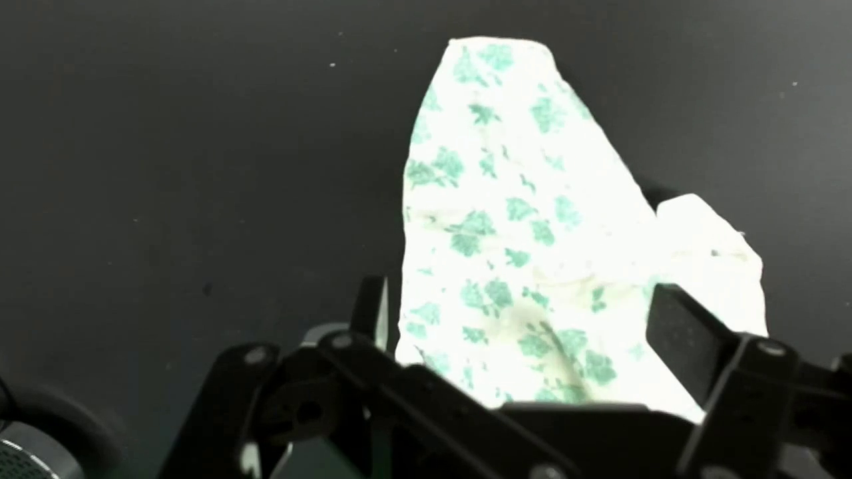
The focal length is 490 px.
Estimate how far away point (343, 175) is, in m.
0.230
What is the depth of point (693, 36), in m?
0.177
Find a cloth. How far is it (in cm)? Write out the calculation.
Pixel: (542, 248)
Edges: (404, 216), (744, 239)
Size in the image = √((744 − 404)² + (239 − 216)²) = 341 px
Real size ≈ 13.8 cm
Distance = focal length × real size ÷ size in the image = 490 × 13.8 ÷ 341 = 19.8 cm
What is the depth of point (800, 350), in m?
0.220
